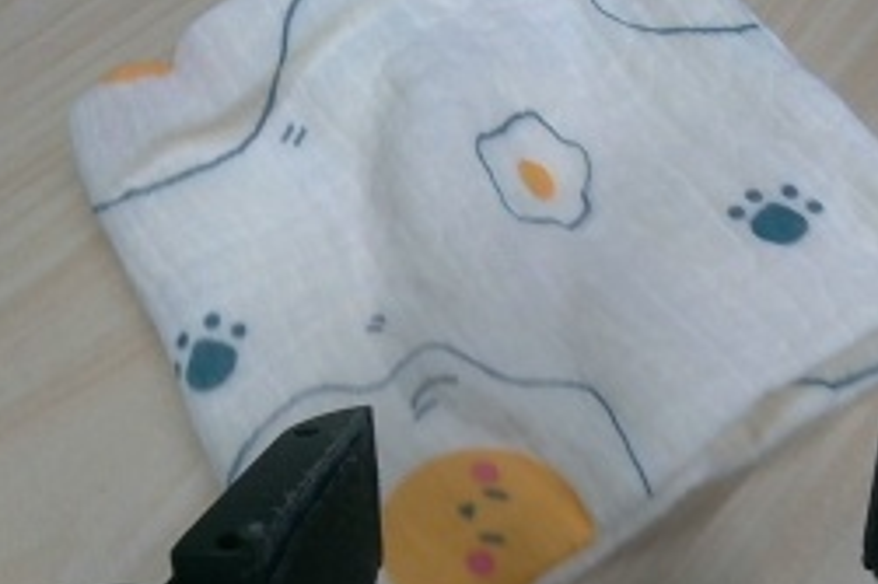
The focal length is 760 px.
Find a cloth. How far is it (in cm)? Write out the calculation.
Position in the image: (519, 253)
Edges: (193, 425), (780, 45)
Size in the image = sqrt((780 - 193)^2 + (425 - 45)^2) = 699 px
Physical size ≈ 14.7 cm
Distance from the camera = focal length * physical size / size in the image = 760 * 14.7 / 699 = 16.0 cm
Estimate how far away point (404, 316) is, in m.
0.146
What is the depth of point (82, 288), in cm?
16.3
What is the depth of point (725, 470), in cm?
14.5
